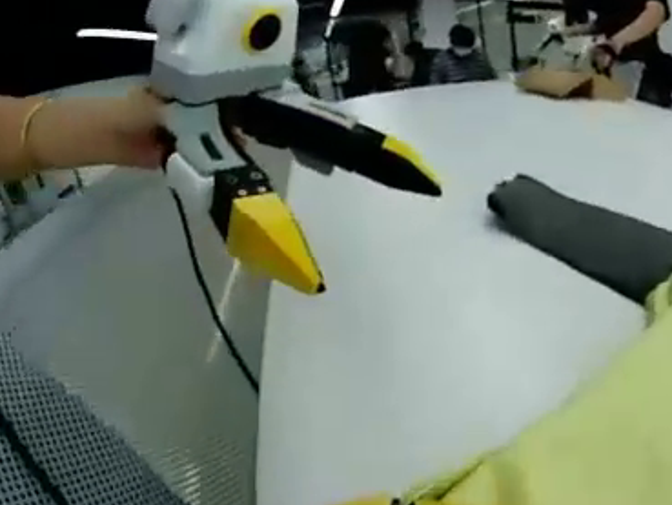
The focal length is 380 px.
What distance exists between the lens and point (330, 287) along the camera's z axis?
31.2 centimetres

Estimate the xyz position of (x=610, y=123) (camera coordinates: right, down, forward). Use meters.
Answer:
(0.602, -0.329, 0.688)

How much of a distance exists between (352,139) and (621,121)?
847 millimetres

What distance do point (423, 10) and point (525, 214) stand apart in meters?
5.735

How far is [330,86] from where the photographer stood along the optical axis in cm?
510.1

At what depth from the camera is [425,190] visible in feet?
0.754

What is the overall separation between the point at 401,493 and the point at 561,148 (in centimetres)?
58.7

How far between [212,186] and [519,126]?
72.5 cm

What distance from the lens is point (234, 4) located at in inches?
6.47

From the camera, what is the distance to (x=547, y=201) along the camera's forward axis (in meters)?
0.352

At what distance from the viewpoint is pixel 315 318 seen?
280 millimetres

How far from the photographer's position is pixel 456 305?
25.5 cm

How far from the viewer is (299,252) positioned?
142 mm

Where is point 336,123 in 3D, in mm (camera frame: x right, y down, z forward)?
(-2, -80, 231)

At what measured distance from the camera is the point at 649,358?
0.486 feet

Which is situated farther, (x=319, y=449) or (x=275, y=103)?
(x=275, y=103)

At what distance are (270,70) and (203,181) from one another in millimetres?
95

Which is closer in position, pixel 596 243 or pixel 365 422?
pixel 365 422

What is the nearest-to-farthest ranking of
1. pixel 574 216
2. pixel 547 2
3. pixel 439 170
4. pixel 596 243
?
pixel 596 243 < pixel 574 216 < pixel 439 170 < pixel 547 2

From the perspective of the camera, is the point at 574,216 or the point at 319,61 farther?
the point at 319,61

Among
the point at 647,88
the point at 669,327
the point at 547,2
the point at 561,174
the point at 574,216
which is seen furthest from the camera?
the point at 547,2

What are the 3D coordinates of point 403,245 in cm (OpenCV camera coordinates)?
(6.1, -0.7, 34.7)

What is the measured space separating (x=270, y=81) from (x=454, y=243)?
20.6 centimetres
